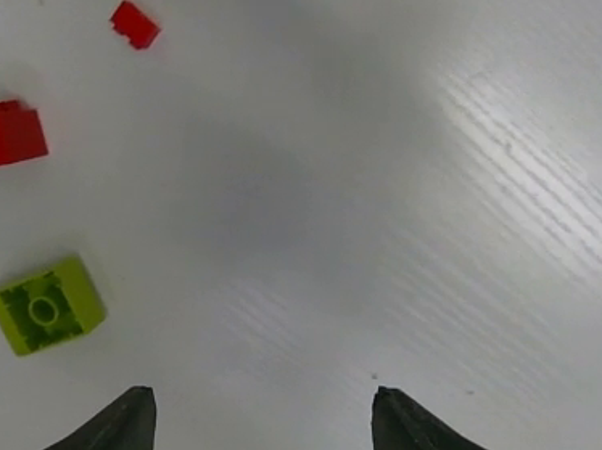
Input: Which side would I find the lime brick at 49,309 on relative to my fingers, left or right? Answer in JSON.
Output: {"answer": "left"}
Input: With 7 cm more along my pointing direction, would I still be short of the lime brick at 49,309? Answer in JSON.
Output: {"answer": true}
